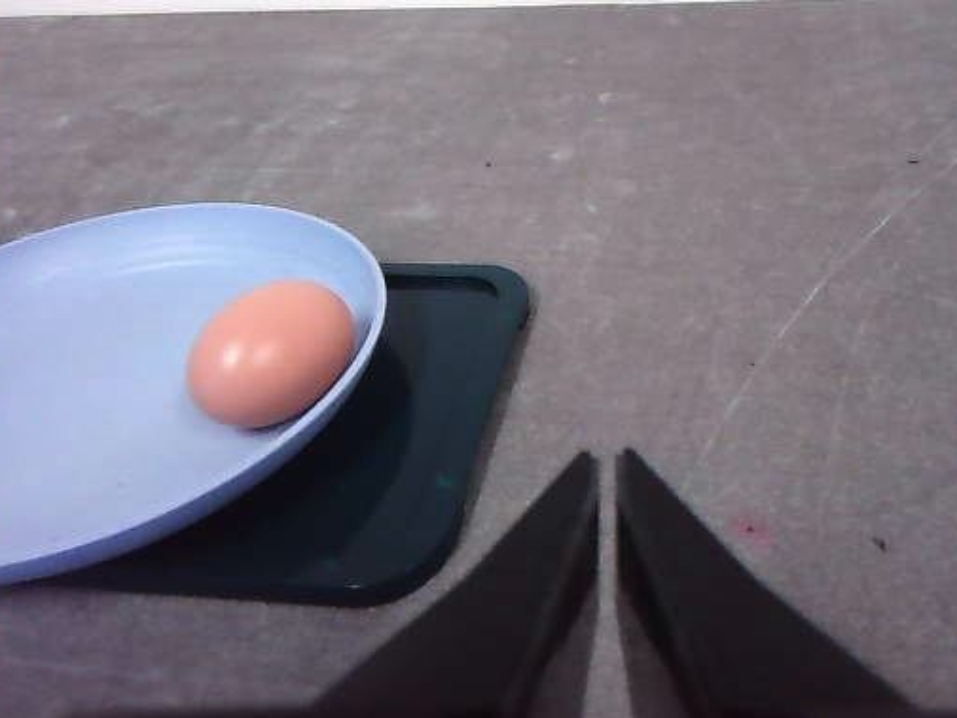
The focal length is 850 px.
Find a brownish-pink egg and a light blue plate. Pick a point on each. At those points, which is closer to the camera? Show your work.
Brownish-pink egg: at (271, 351), depth: about 27.6 cm
Light blue plate: at (93, 387), depth: about 31.8 cm
Compare the depths: 27.6 < 31.8
Closer: brownish-pink egg
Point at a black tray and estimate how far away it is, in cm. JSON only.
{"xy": [425, 444], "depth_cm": 28.9}
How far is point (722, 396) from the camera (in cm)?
30.7
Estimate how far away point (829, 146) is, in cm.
47.2
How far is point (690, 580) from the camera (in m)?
0.085
